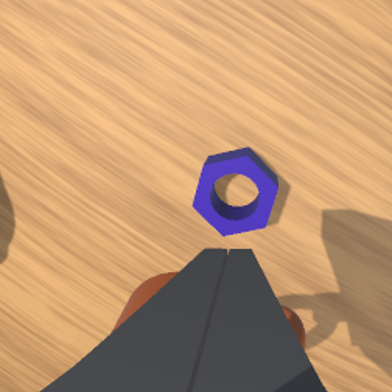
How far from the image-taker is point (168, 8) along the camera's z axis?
0.679ft

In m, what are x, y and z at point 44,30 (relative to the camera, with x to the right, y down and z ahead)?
(-0.088, -0.089, 0.221)

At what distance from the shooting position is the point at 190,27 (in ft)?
0.683

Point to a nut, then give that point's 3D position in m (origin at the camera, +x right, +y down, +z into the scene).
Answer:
(230, 213), at (0.018, 0.009, 0.225)

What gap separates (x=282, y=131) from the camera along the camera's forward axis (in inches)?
8.59

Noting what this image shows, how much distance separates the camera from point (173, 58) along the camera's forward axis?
0.705 ft

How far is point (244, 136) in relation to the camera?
22.2 cm

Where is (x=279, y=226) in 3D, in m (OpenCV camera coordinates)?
(0.046, 0.017, 0.236)

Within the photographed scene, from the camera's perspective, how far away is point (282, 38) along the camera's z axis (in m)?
0.203

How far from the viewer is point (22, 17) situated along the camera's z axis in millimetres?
221

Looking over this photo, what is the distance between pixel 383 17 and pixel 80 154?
182 millimetres

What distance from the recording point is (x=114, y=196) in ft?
0.806
